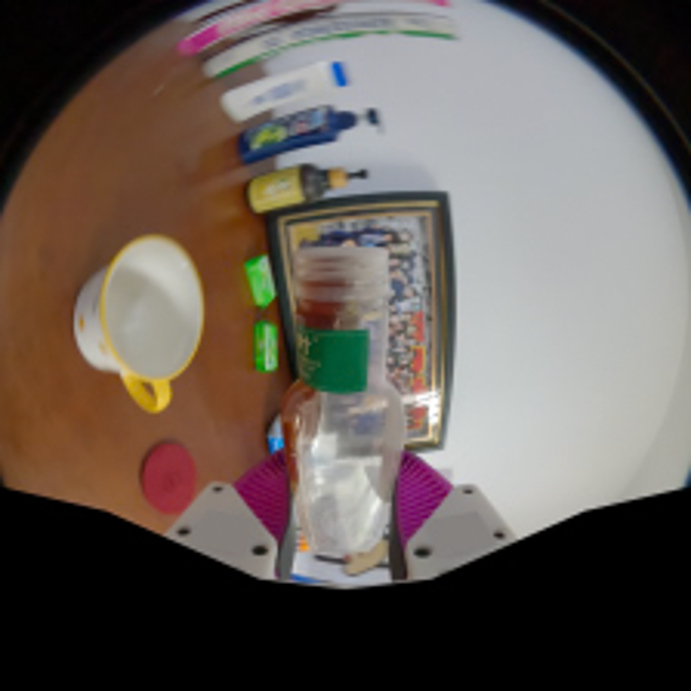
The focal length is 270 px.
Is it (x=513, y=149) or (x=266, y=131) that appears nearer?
(x=266, y=131)

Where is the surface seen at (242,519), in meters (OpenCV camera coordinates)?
(-0.037, 0.061, 0.074)

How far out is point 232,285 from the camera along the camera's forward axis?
1.204ft

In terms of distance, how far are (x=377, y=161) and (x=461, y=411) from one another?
2.066 ft

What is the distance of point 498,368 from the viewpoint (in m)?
0.592

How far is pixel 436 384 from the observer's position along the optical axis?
0.581 meters

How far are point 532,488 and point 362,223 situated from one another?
1.112 meters

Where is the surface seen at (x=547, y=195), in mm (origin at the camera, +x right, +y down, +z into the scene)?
(464, -343, 410)

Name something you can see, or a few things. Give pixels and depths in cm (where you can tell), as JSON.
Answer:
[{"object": "red bottle cap", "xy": [168, 470], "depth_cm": 22.0}, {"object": "white table", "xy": [556, 217], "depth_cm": 42.6}, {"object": "clear plastic water bottle", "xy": [337, 417]}]

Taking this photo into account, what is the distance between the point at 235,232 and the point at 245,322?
0.468 feet

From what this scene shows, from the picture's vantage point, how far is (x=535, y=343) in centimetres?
55.4

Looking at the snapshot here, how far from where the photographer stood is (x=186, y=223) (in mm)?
260

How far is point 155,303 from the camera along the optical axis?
0.606ft

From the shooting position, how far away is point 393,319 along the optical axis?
20.86 inches

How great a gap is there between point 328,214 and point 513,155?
449 millimetres

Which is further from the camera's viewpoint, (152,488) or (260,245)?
(260,245)

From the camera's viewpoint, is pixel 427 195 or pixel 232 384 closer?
pixel 232 384

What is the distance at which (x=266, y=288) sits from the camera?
0.427 metres
